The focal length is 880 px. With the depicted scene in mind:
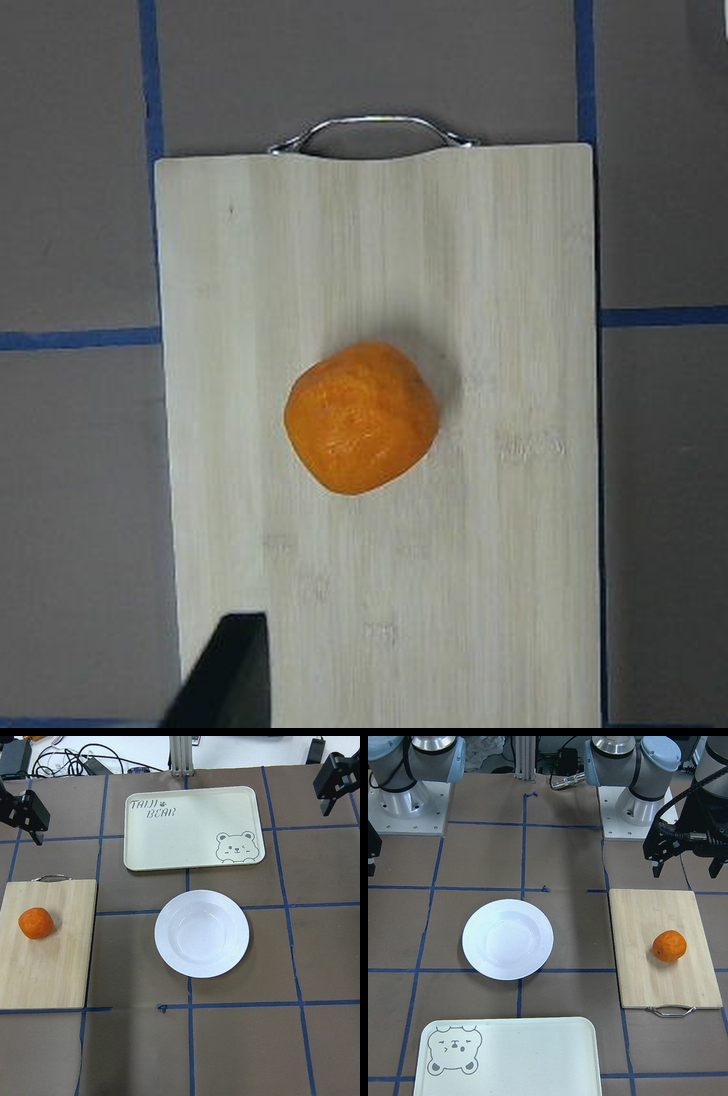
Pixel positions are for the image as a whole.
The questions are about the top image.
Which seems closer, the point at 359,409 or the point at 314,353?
the point at 359,409

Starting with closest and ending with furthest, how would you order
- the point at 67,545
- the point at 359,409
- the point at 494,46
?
the point at 359,409
the point at 494,46
the point at 67,545

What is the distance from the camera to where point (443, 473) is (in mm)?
493

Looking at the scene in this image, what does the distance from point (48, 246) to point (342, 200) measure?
177 mm

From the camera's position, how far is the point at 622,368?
0.477m

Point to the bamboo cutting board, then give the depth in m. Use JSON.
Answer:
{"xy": [418, 637], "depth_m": 0.507}

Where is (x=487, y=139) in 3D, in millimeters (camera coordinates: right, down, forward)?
(67, -123, 476)

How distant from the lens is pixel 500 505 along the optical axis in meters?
0.489

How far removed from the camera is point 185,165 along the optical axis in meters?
0.504

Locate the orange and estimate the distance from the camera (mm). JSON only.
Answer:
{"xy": [359, 418], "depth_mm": 427}

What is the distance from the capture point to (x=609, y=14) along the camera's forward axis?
456 millimetres

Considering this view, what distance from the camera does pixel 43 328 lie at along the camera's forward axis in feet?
1.770

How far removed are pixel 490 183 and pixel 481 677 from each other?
10.91 inches

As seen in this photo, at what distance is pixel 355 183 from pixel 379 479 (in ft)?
0.535

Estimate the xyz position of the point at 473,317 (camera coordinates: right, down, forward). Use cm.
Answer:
(6.0, -2.6, 47.9)

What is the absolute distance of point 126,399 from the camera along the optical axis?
1.755 ft

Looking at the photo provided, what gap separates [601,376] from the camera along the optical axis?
48.0cm

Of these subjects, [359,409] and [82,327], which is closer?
[359,409]

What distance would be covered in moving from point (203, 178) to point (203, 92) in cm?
4.8
